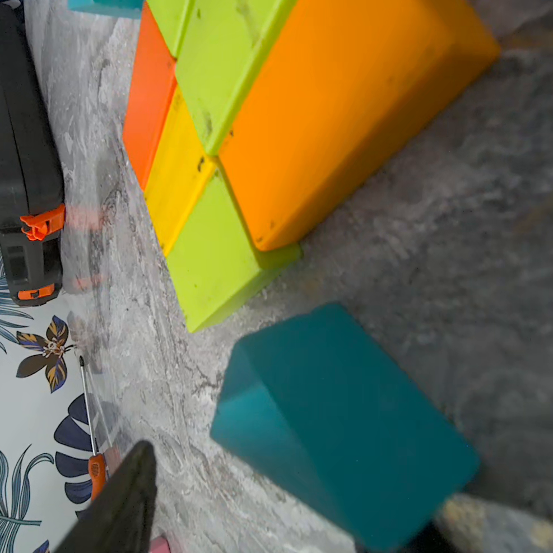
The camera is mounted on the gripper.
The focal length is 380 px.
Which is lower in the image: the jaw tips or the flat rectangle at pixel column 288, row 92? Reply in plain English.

The jaw tips are lower in the image.

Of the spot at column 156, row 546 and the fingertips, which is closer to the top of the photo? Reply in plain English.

The fingertips are nearer the top of the photo than the spot at column 156, row 546.

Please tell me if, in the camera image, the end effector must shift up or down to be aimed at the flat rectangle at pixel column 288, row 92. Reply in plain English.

To be aimed dead at the flat rectangle at pixel column 288, row 92, I should move in my camera view up.

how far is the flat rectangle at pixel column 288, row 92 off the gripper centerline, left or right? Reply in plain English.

The arm's lateral step to align the jaws with the flat rectangle at pixel column 288, row 92 is 5 mm to the right.

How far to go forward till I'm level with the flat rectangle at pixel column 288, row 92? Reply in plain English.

To be level with the flat rectangle at pixel column 288, row 92, the gripper must still advance 13 mm.

